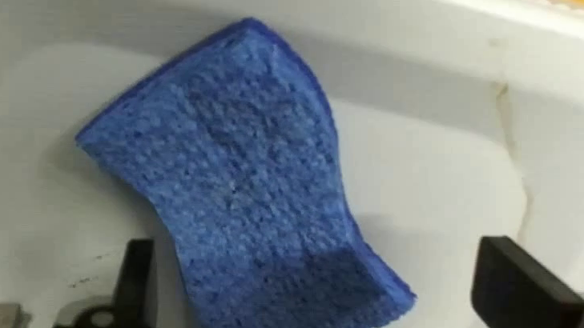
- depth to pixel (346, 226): 18.6 cm
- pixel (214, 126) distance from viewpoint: 17.1 cm
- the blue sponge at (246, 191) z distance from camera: 18.1 cm
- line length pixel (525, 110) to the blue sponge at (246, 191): 9.1 cm
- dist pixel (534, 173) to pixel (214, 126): 10.7 cm
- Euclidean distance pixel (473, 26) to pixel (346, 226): 6.9 cm
